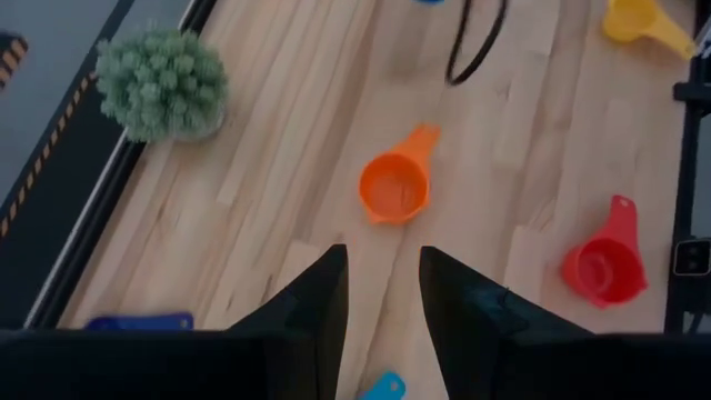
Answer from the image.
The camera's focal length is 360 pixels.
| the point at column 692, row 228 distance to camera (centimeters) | 46 |
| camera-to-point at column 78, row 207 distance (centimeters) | 48 |
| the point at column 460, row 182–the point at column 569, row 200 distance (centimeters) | 15 |
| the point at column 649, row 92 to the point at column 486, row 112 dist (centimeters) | 24 |
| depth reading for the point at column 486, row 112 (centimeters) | 51 |
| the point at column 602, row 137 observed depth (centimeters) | 50 |
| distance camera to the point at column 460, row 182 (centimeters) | 49 |
